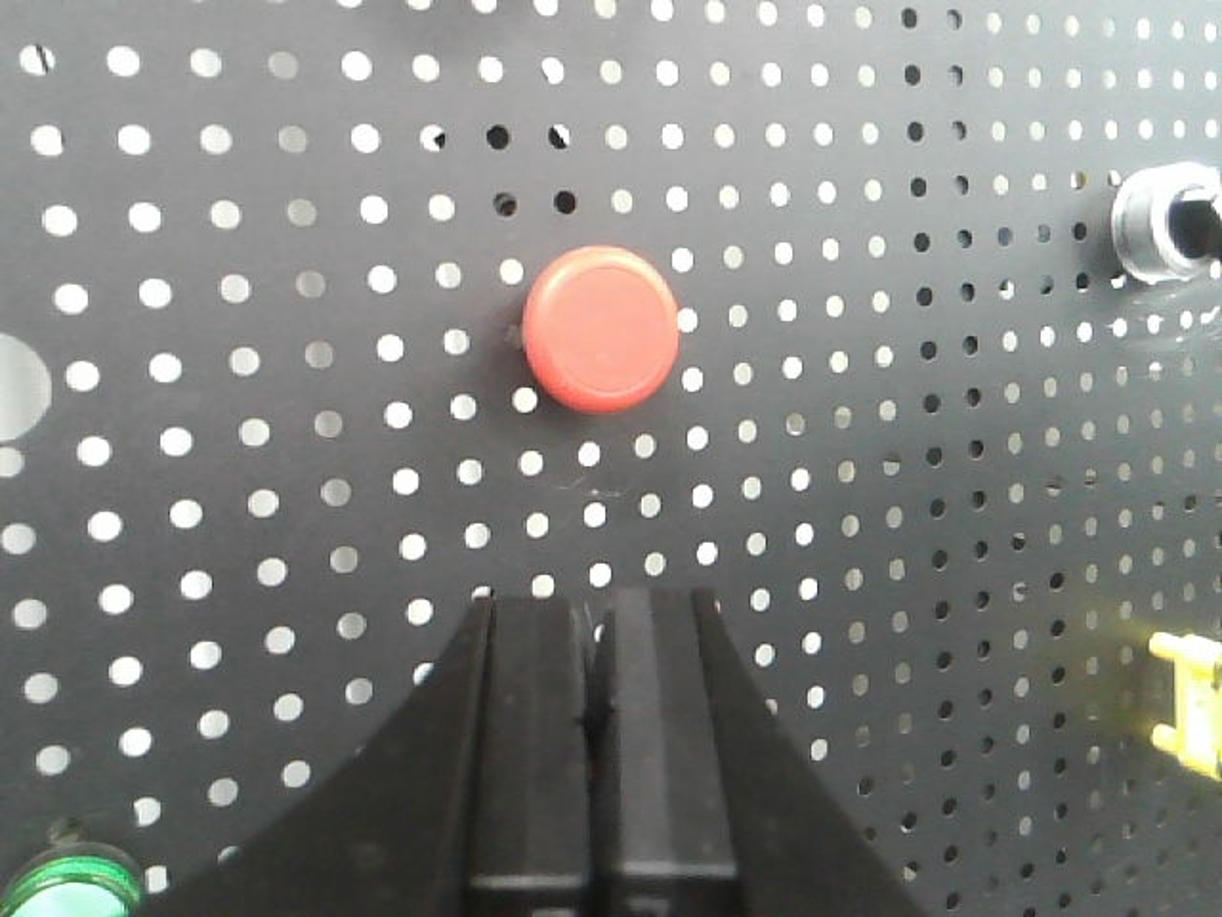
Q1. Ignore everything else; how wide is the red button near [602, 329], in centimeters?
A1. 3.8 centimeters.

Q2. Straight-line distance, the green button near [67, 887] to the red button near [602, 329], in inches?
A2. 6.6 inches.

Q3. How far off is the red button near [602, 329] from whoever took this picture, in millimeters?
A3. 225 millimeters.

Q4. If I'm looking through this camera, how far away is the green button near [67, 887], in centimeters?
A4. 20.1 centimeters.

